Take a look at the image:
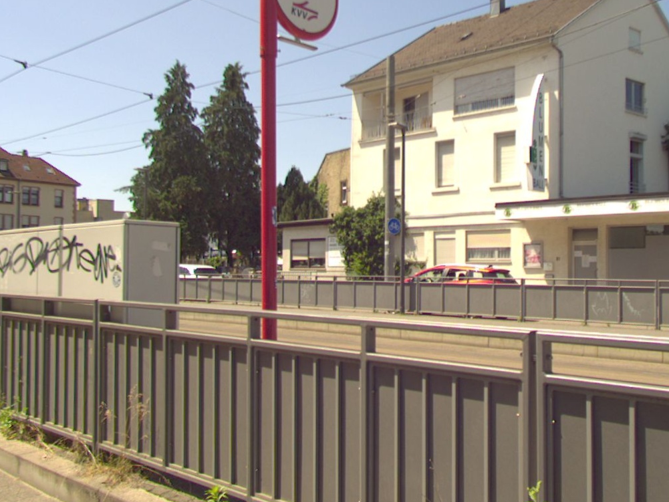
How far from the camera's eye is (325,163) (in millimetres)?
64951

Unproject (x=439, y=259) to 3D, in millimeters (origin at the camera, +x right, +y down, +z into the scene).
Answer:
(4649, 376, 29093)

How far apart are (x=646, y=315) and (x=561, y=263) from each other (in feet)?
42.6

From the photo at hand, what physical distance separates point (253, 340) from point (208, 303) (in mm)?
10513

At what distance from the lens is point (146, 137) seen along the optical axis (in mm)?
49434

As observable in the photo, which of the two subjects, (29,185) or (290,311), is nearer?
(290,311)

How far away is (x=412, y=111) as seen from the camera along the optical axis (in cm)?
3429

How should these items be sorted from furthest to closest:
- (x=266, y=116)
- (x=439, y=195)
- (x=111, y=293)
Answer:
(x=439, y=195), (x=111, y=293), (x=266, y=116)

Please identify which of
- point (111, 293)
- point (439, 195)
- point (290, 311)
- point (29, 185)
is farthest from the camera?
point (29, 185)

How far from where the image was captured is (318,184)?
217 feet

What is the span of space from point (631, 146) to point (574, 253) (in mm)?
7382

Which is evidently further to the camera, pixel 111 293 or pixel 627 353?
pixel 627 353

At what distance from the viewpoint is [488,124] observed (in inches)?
1081

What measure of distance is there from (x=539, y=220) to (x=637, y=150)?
7.21 meters

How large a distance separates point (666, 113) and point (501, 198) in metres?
9.75

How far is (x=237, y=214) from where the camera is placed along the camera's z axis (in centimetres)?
5047

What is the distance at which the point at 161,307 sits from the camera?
11.7ft

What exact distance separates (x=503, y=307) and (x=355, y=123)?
19625mm

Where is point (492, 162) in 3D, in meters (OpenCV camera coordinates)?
(6.60, -3.57, 27.33)

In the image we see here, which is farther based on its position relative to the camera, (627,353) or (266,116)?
(627,353)

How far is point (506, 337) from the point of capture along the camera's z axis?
1148 centimetres

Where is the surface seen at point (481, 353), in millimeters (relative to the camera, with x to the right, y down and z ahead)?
(2527, 1710, 11329)

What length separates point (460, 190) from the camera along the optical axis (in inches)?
1114
